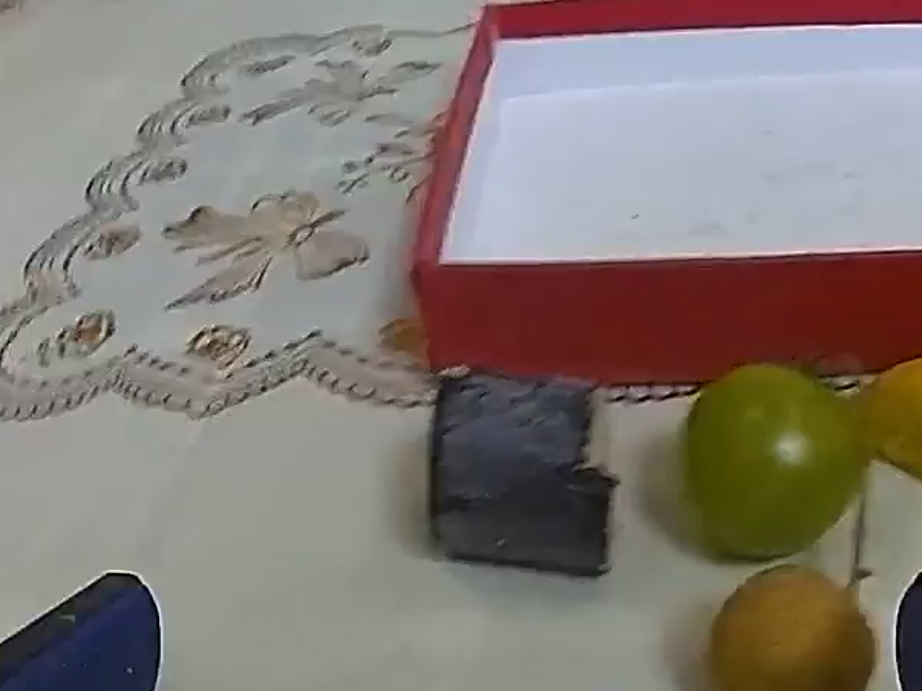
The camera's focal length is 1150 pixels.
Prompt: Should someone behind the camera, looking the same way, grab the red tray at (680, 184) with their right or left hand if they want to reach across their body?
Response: Left.

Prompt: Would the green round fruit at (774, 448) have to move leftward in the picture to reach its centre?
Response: Yes.

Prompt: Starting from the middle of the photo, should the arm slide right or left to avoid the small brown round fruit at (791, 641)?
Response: Left.

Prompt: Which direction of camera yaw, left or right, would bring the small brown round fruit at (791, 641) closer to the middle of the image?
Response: Right.

